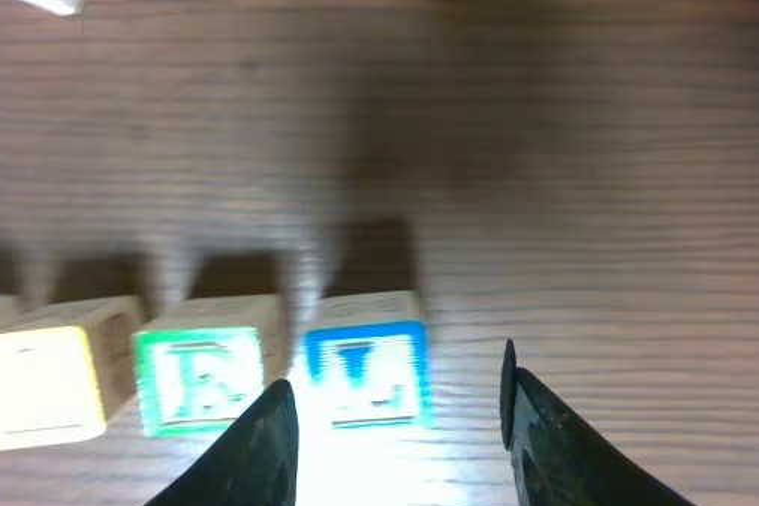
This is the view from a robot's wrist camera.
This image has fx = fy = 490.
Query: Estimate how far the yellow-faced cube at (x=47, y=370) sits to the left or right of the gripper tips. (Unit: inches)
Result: Left 3.3 in.
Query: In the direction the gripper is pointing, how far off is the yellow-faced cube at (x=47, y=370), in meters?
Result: 0.022 m.
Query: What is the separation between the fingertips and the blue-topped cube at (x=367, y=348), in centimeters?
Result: 2.6 cm.
